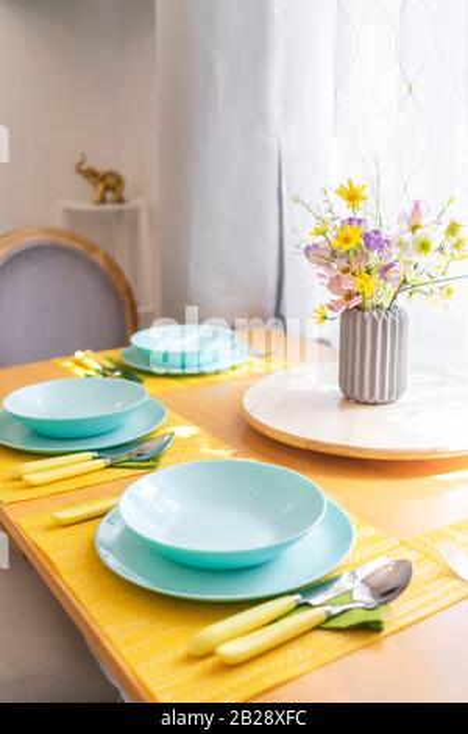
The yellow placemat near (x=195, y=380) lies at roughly 2.0 metres from the camera.
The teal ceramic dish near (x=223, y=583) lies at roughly 1.2 metres from the camera.
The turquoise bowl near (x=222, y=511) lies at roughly 1.3 metres from the camera.
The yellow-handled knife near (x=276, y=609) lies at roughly 1.1 metres from the camera.
